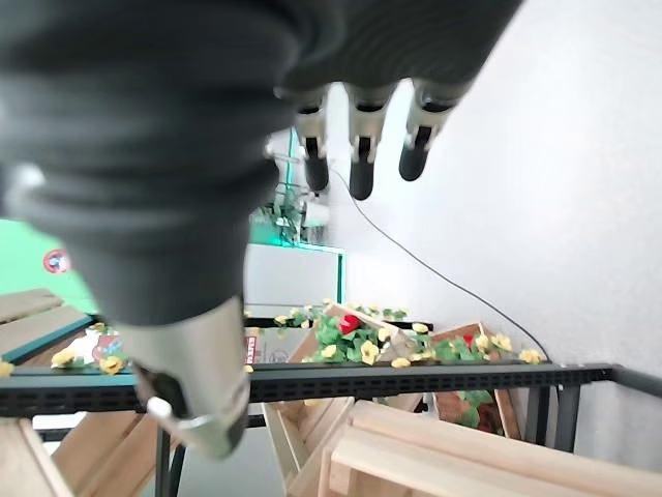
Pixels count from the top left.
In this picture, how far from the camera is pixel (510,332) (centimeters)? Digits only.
89.9
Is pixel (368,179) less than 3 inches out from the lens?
No.
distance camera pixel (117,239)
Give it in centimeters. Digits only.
6.1
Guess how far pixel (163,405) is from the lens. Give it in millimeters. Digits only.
94
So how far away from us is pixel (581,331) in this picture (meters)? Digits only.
0.731
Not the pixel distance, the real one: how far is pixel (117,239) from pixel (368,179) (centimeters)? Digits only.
15.9
